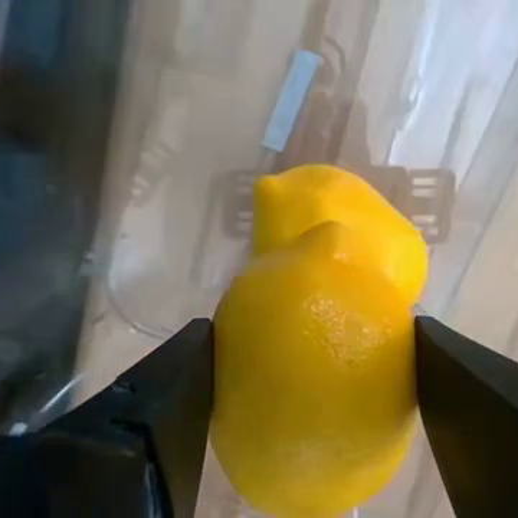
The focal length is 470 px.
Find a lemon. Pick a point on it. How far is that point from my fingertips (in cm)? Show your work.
Where the fingertips would meet: at (321, 340), depth ≈ 10.9 cm
Lemon: at (312, 194), depth ≈ 15.0 cm
Ahead = object depth − fingertip depth = 15.0 − 10.9 = 4.1 cm
Right of the fingertips ≈ 0.1 cm
Down from the fingertips ≈ -3.9 cm
Total distance = √(ahead² + right² + down²) = √(4.1² + 0.1² + (-3.9)²) = 5.7 cm
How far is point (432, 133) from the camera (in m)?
0.187
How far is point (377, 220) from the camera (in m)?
0.149
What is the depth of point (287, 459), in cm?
9.4
